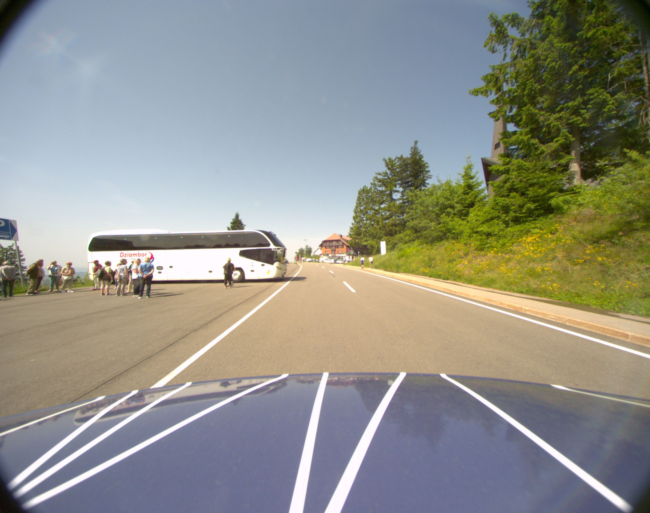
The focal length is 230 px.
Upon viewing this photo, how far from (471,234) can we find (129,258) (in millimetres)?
22923

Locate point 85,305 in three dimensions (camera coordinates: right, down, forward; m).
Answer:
(-9.34, 1.82, 8.84)

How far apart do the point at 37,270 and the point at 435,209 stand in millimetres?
25076

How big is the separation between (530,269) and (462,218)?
1078 cm

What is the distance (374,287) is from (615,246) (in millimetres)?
8810

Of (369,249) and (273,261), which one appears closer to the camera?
(273,261)

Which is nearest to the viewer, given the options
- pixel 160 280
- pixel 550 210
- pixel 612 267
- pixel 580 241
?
pixel 612 267

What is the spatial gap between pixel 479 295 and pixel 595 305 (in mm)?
2921

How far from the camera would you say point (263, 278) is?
14.4 metres

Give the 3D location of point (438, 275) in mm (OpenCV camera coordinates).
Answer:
(7174, 1077, 14601)

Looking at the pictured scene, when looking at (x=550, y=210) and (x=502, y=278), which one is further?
(x=550, y=210)

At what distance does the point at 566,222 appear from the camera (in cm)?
1053

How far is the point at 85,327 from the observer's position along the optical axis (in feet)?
19.8

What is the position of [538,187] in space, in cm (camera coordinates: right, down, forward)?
(1114, -374, 1201)

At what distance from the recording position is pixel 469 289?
1092 centimetres

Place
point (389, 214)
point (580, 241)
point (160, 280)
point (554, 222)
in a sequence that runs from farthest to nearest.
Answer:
point (389, 214) > point (160, 280) > point (554, 222) > point (580, 241)

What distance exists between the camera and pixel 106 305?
8750mm

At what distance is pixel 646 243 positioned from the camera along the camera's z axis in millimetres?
7251

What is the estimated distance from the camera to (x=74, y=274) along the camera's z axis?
39.3 ft

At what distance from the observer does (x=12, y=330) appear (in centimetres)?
591

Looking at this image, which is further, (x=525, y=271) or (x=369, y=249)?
(x=369, y=249)

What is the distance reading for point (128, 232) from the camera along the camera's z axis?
15164mm

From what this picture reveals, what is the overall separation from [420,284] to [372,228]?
134 ft
